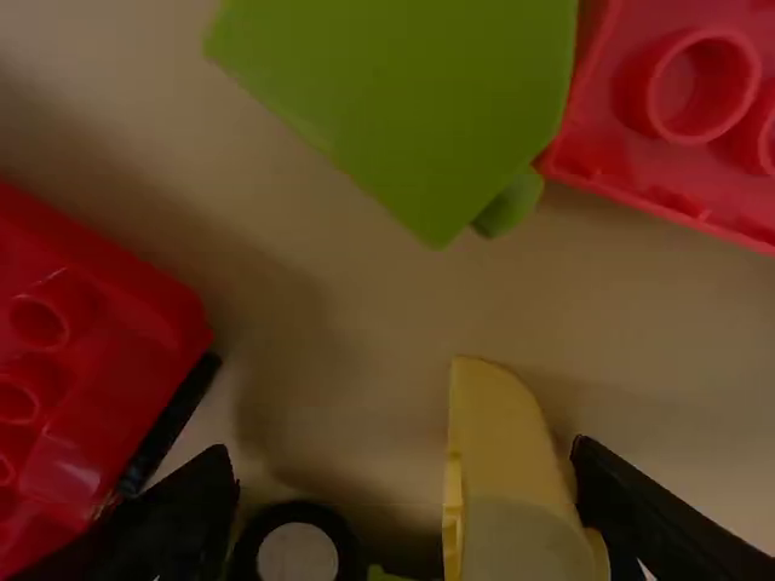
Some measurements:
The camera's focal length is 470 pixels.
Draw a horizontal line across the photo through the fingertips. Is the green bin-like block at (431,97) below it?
no
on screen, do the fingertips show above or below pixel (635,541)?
above
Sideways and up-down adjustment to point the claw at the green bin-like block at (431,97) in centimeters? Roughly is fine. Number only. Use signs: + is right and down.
(+0, -7)
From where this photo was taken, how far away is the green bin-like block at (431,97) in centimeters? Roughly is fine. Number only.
4
